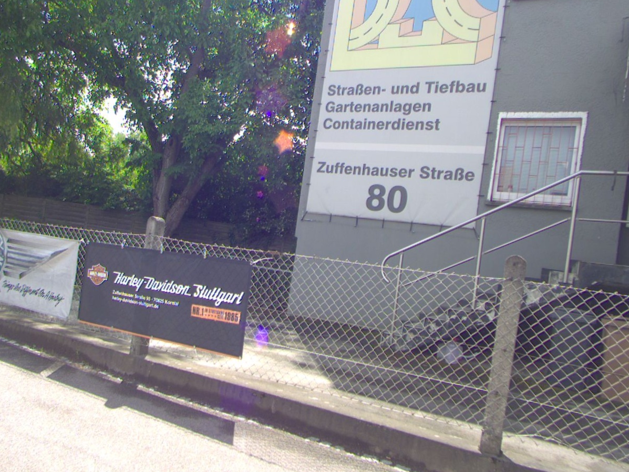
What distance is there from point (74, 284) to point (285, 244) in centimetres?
1177

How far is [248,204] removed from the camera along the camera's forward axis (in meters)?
16.8

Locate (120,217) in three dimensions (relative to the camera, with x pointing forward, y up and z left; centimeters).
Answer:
(1753, 61, 681)

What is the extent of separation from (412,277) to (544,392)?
3.23m

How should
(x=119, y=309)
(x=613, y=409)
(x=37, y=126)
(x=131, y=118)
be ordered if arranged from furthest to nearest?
(x=37, y=126)
(x=131, y=118)
(x=613, y=409)
(x=119, y=309)

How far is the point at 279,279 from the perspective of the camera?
1572cm

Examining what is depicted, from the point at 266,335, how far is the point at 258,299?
3.44 metres

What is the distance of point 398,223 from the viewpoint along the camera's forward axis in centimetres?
928

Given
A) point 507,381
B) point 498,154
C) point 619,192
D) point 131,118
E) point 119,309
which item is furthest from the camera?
point 131,118

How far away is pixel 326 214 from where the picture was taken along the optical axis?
9.76 metres

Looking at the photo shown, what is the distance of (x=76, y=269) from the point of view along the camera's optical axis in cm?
512

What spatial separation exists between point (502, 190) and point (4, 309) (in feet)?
25.5

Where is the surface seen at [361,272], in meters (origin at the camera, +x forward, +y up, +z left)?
(9.42, -0.63, -0.81)

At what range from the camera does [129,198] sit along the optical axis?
1720cm

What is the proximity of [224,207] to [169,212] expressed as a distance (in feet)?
14.2

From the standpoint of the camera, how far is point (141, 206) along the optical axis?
16.9m

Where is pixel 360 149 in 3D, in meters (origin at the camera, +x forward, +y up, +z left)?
(9.60, 1.51, -0.80)

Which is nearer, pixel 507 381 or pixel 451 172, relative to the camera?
pixel 507 381

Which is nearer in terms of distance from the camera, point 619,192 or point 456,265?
point 456,265

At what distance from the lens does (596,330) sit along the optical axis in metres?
6.57

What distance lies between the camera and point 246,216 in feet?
54.8

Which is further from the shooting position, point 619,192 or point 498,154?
point 498,154

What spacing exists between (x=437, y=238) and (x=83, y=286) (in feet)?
15.2
